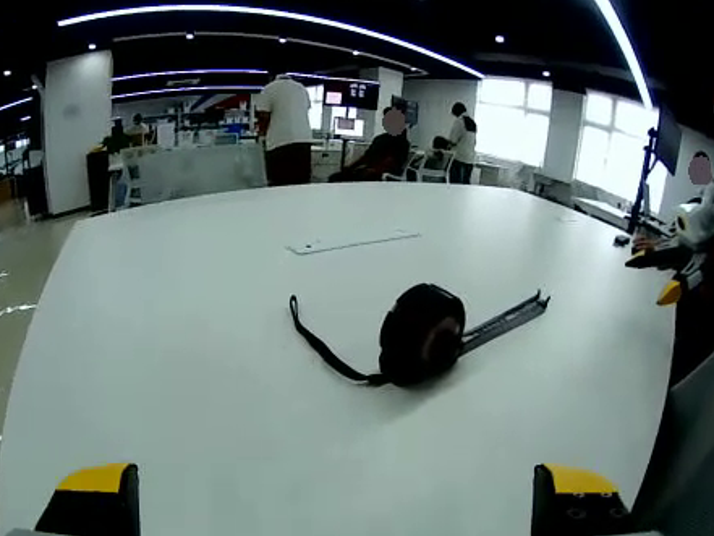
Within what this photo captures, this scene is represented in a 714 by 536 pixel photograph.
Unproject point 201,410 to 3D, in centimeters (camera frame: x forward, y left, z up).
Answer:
(25.4, 13.5, -11.9)

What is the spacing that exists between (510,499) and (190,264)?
55.1cm

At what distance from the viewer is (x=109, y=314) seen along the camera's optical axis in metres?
0.367

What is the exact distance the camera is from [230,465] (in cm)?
20.7

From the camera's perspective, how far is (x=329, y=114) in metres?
4.387

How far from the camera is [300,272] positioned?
531 mm

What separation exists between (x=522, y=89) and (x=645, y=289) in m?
6.190

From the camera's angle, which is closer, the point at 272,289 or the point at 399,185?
the point at 272,289

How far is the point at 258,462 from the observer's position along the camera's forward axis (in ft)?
0.704

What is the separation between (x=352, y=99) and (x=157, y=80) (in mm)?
4221

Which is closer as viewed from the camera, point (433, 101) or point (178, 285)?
point (178, 285)

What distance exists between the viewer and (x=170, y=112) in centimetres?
549.8

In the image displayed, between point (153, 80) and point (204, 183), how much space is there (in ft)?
20.894

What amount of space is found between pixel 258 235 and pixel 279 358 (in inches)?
16.13

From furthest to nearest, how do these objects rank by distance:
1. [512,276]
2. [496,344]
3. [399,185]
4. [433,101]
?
[433,101] → [399,185] → [512,276] → [496,344]

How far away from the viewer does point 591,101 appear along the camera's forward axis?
4.228m

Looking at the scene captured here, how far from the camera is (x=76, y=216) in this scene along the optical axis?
3.942 meters

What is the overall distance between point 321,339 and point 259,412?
0.393 ft

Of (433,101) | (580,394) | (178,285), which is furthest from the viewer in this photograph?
(433,101)

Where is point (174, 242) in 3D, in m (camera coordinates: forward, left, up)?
(0.629, 0.373, 0.063)

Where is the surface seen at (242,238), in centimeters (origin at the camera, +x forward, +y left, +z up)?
(66.2, 23.1, 6.3)

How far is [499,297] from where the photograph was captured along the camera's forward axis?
519mm
